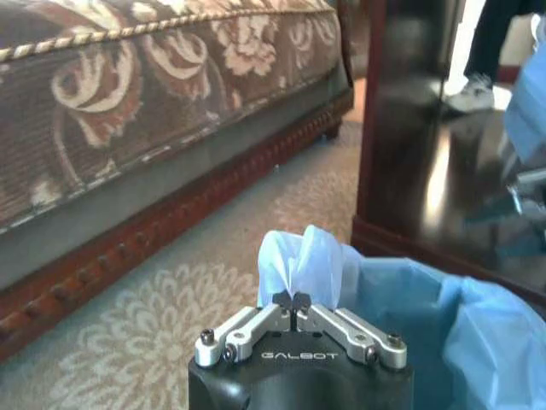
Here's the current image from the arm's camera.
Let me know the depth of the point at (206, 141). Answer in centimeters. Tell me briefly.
About 71.5 centimeters from the camera.

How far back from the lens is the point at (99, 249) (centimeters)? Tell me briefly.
About 54.4 centimeters from the camera.

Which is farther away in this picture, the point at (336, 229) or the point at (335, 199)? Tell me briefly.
Probably the point at (335, 199).

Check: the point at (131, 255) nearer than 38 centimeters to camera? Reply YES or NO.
NO

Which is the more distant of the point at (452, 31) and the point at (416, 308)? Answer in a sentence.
The point at (452, 31), it's more distant.

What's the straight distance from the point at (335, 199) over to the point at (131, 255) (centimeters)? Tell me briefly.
Looks like 63.4 centimeters.

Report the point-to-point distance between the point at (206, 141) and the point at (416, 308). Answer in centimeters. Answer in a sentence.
My estimate is 57.9 centimeters.

